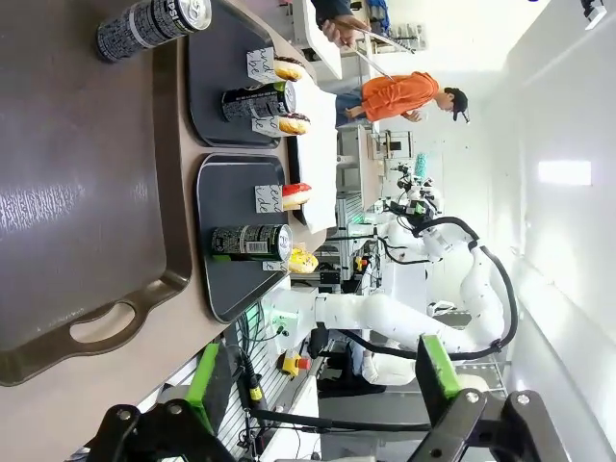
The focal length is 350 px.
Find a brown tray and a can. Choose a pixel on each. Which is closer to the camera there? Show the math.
Brown tray: at (94, 233), depth ≈ 28.7 cm
Can: at (262, 243), depth ≈ 47.1 cm
Compare the depths: 28.7 < 47.1
Closer to the camera: brown tray
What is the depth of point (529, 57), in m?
3.381
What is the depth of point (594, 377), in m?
2.237
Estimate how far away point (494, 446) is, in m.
0.081
